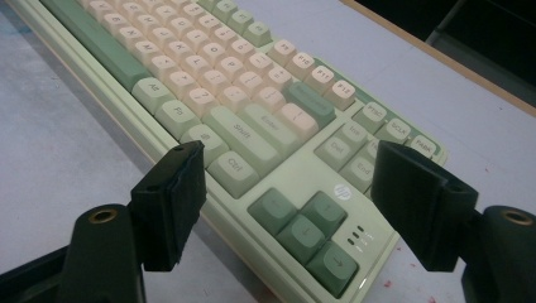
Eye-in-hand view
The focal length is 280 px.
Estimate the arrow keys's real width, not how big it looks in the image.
My estimate is 0.018 meters.
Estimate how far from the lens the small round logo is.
Roughly 0.154 meters.
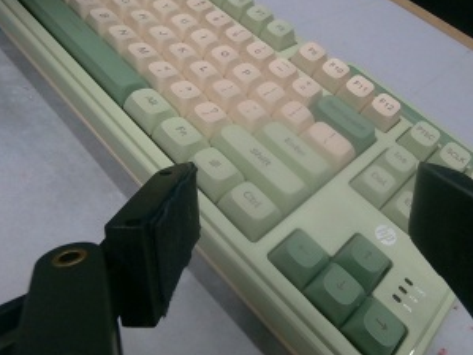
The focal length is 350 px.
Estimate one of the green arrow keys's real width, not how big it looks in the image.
My estimate is 0.018 meters.
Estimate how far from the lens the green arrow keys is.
Roughly 0.129 meters.
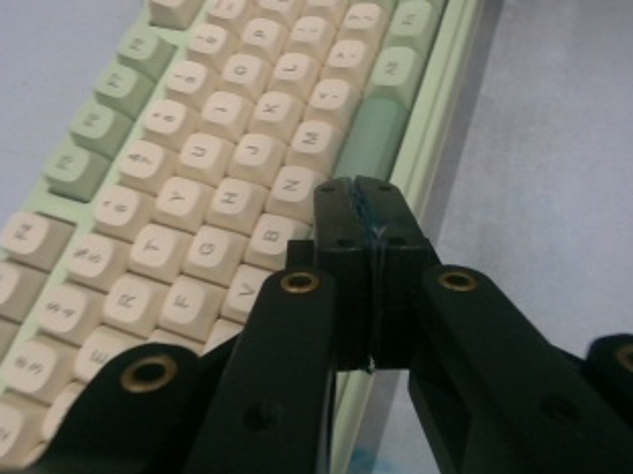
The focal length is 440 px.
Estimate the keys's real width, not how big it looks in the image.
My estimate is 0.018 meters.
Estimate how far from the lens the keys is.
Roughly 0.150 meters.
